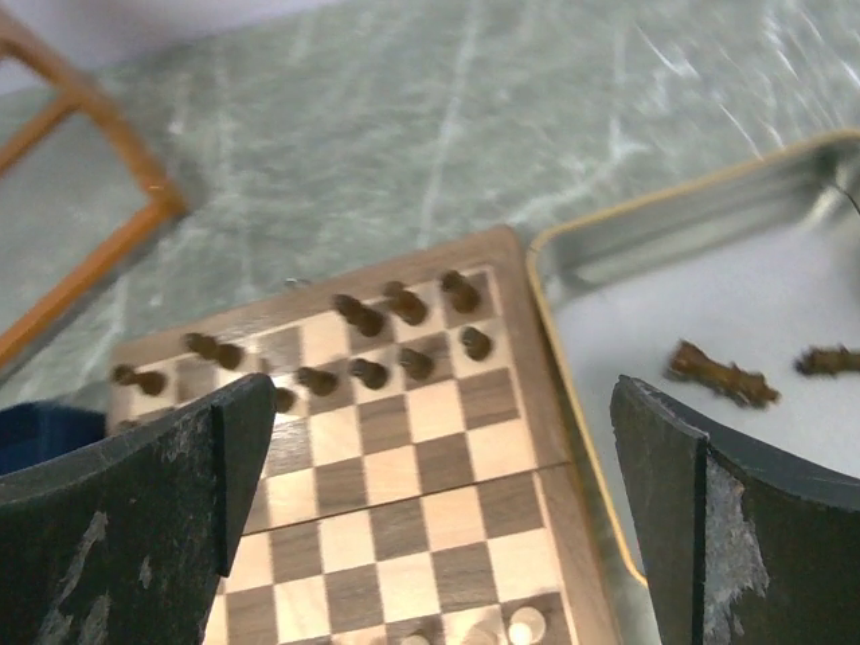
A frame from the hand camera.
How far away is the board located at (x=419, y=497) from the hand's fingertips in cm? Leave out the unit. -> 18.2
